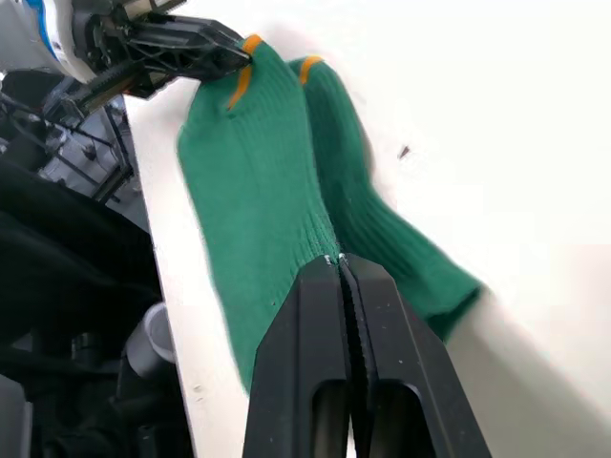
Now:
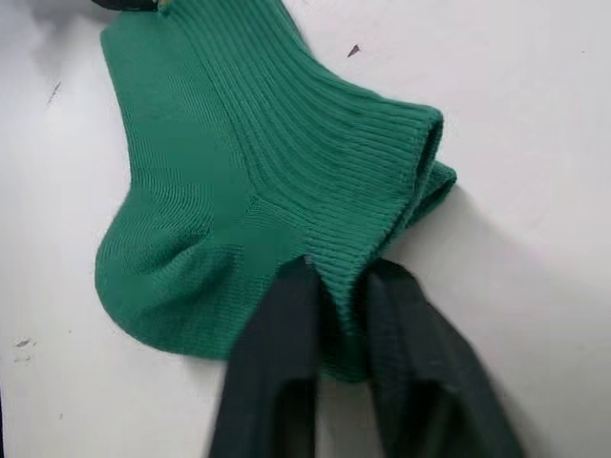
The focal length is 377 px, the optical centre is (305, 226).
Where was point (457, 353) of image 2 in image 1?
on the gripper
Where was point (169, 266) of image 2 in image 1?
hidden
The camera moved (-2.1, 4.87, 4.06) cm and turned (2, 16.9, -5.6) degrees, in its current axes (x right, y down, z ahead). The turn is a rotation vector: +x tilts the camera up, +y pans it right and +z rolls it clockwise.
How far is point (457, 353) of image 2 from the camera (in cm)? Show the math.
Match in image 1: it moves with the camera, so can't triangulate
Estimated depth ≈ 6.5 cm
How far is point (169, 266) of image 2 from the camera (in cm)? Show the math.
Match in image 1: hidden, so can't triangulate
Estimated depth ≈ 10.2 cm
